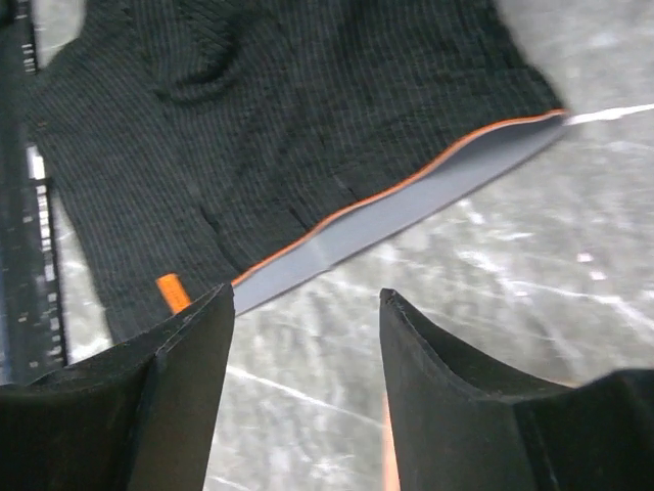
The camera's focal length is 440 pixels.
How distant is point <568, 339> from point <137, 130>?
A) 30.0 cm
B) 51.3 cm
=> A)
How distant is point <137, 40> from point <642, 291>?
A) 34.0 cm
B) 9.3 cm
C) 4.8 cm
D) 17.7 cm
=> A)
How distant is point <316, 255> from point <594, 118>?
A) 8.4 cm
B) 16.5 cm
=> B)
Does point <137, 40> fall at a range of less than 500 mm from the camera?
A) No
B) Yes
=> B)
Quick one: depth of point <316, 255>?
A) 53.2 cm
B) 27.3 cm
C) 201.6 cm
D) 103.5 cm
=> B)
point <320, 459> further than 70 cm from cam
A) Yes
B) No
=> B)
